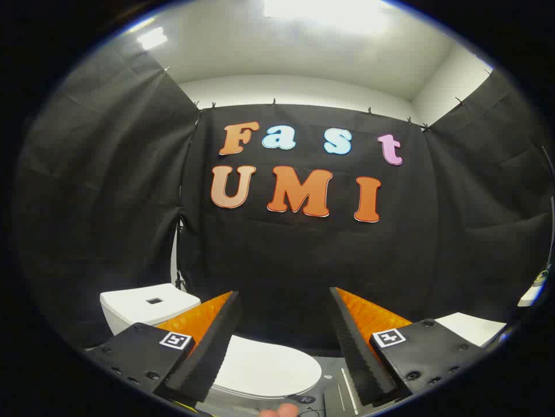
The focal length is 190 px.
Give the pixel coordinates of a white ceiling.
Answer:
(303, 52)

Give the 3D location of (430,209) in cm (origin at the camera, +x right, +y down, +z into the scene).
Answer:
(111.2, -0.7, 105.5)

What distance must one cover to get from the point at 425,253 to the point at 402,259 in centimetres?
20.6

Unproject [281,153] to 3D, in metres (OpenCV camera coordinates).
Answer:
(0.024, -0.461, 1.327)

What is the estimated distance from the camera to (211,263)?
129.2 centimetres

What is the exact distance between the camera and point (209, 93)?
1.843 metres

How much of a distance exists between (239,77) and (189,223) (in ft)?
7.178

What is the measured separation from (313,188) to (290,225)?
31.3 centimetres

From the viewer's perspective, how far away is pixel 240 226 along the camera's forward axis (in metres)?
1.274

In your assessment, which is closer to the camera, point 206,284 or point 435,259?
point 435,259

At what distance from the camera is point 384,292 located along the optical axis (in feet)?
3.302

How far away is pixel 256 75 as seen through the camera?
6.185ft

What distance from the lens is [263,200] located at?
1.268 metres

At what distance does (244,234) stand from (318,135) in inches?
39.21

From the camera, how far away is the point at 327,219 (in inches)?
46.07

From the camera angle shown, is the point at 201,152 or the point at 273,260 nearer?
the point at 273,260

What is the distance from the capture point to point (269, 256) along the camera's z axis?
120.5cm
